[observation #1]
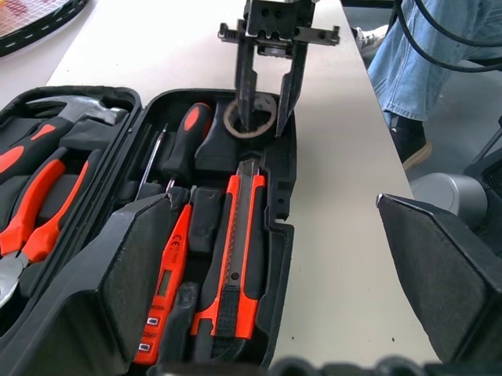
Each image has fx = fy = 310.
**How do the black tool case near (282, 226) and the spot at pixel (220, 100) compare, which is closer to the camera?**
The black tool case near (282, 226)

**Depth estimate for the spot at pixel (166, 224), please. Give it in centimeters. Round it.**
10 centimeters

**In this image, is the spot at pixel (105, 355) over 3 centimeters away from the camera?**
Yes

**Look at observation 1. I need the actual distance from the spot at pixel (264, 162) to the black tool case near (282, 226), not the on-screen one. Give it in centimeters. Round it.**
6 centimeters

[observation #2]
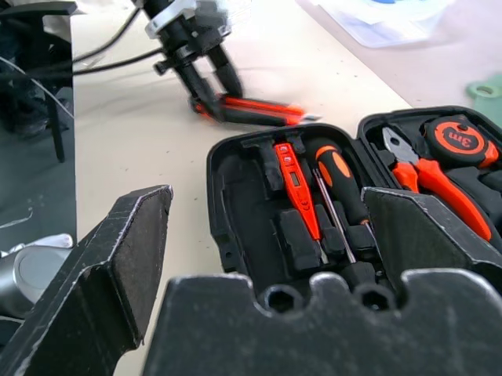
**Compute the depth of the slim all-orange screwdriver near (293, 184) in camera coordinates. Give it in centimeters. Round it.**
27 centimeters

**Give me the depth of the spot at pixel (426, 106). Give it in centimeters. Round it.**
38 centimeters

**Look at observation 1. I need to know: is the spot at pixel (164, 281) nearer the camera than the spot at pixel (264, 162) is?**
Yes

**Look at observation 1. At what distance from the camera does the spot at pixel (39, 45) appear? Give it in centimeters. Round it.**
43 centimeters

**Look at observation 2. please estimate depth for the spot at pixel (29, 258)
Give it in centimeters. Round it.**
33 centimeters

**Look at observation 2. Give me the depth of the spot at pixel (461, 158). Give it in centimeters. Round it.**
28 centimeters

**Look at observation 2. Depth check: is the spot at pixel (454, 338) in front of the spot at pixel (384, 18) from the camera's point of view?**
Yes

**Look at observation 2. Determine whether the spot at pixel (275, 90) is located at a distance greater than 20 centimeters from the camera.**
Yes

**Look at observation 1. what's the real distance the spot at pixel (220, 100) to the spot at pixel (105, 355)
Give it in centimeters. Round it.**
26 centimeters

